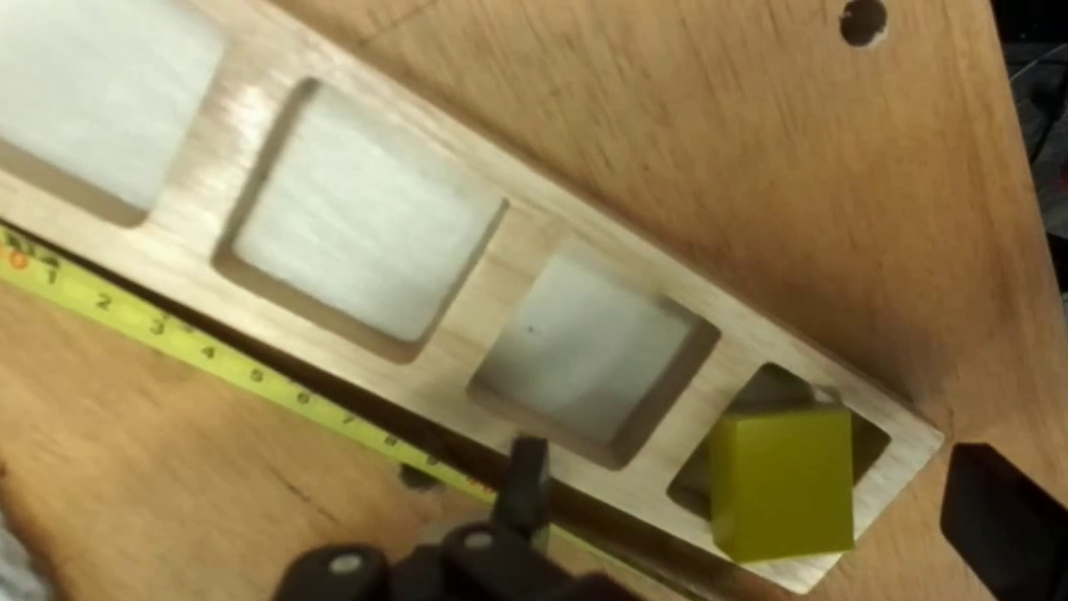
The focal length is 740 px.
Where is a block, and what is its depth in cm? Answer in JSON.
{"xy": [782, 498], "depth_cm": 15.8}
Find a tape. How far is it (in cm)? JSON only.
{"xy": [304, 396], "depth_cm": 15.4}
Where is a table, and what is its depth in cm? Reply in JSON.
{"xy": [749, 151], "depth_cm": 15.1}
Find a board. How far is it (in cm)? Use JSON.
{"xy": [502, 279], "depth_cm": 14.0}
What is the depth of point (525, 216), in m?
0.136
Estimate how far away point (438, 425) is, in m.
0.165
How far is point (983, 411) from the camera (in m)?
0.187
